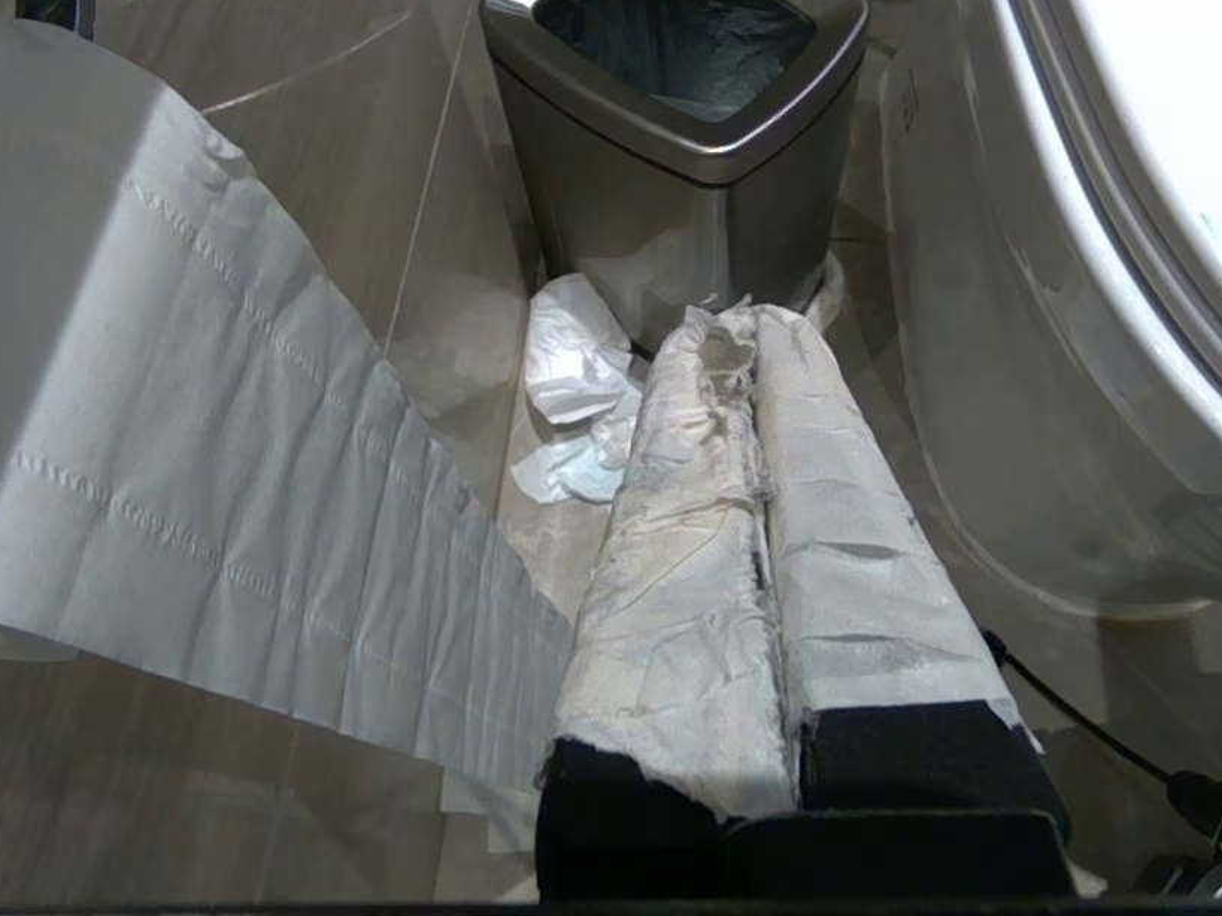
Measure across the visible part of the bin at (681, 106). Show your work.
Physical size: about 25.0 cm
Edge pixels: (517, 151), (859, 58)
Apparent size = sqrt((859 - 517)^2 + (151 - 58)^2) = 354 px
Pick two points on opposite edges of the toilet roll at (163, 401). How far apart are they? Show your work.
Physical size: about 10.1 cm
Edge pixels: (99, 654), (230, 142)
Apparent size = sqrt((230 - 99)^2 + (654 - 142)^2) = 528 px
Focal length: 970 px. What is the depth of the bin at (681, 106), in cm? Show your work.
Distance = focal length * physical size / apparent size = 970 * 25.0 / 354 = 68.5 cm
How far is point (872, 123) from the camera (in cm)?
96.9
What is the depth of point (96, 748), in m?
0.309
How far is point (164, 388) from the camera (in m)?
0.179
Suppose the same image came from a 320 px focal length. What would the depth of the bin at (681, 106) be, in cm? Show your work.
Distance = focal length * physical size / apparent size = 320 * 25.0 / 354 = 22.6 cm
